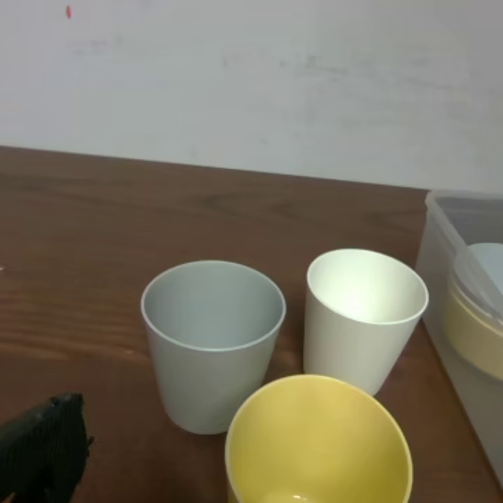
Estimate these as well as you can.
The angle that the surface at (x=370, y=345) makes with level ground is 83°.
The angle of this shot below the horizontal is 34°.
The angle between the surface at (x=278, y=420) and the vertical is 10°.
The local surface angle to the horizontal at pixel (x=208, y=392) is 83°.
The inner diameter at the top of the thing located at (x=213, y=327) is 70 millimeters.
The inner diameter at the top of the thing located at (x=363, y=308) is 72 millimeters.
